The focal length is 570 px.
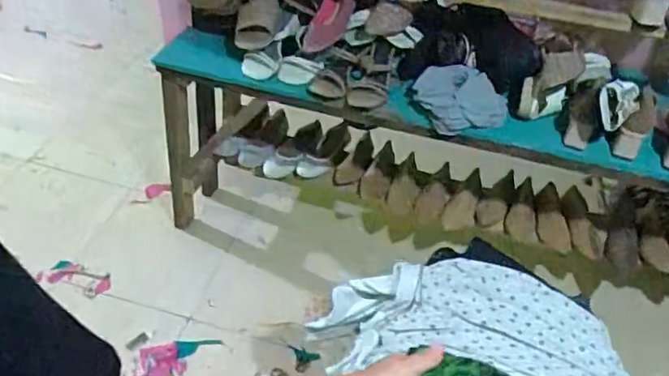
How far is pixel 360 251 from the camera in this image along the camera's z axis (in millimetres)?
1773

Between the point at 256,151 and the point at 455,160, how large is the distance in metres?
0.57

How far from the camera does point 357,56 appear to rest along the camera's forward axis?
1302mm

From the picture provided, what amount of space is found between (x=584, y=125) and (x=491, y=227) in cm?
49.2

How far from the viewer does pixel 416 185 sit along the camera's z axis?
1.67m

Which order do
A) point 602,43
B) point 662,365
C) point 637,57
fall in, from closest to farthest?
point 602,43
point 637,57
point 662,365

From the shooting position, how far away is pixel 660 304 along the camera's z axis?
64.93 inches

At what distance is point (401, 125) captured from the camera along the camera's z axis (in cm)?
124.9

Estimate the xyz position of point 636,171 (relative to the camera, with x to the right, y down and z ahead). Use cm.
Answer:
(61.0, -3.4, 115.4)

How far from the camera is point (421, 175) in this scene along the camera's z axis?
1682 mm

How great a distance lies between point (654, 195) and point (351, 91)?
3.379 feet

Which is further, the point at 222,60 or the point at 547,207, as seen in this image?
the point at 547,207

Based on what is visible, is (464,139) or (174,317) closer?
(464,139)

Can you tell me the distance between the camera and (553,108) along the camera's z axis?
1.26m

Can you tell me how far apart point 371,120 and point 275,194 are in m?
0.66

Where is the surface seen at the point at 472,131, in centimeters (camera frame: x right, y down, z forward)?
(29.4, -12.0, 121.2)

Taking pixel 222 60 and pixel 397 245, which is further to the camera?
pixel 397 245

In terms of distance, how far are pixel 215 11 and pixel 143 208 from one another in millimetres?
794

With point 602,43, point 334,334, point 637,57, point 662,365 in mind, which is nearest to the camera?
point 334,334

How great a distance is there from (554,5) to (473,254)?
58.4 cm

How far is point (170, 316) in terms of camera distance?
1499 mm

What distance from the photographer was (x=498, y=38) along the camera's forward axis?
130.7 cm

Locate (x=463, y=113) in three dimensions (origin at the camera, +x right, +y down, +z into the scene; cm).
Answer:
(27.6, -16.0, 121.5)
